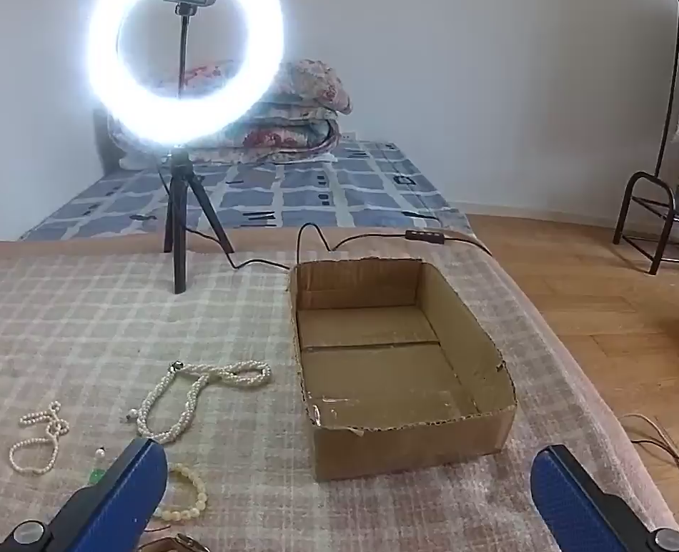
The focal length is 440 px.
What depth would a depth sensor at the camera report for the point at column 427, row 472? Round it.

13 in

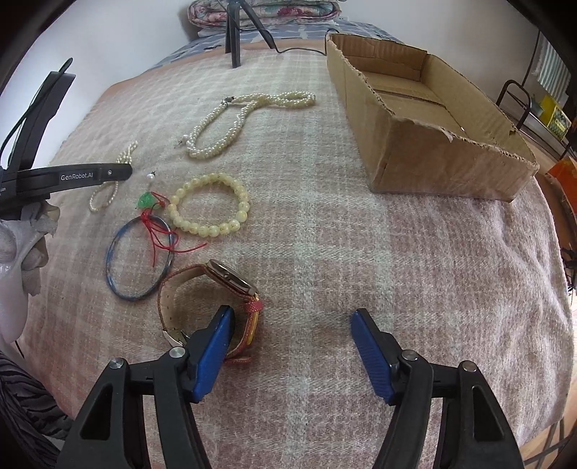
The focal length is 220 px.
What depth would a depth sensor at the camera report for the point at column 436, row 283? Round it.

5 in

